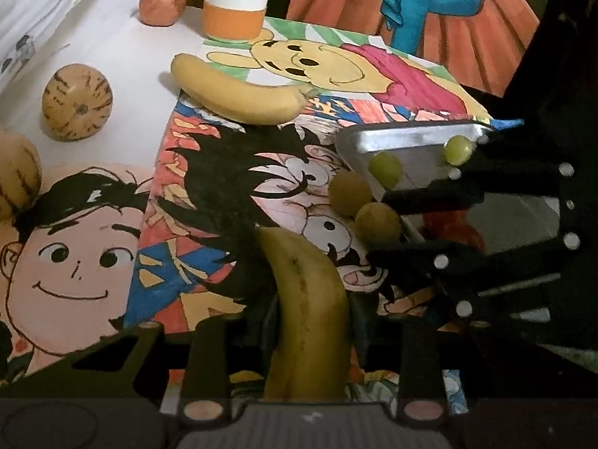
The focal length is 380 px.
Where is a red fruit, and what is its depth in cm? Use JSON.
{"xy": [161, 4], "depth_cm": 39.6}
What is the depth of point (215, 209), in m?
0.210
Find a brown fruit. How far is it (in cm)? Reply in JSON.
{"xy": [378, 221], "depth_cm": 20.7}
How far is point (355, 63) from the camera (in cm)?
46.1
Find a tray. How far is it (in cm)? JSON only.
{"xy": [411, 137], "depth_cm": 31.9}
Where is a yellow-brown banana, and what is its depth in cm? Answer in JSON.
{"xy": [304, 294], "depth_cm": 14.6}
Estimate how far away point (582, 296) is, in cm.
11.8
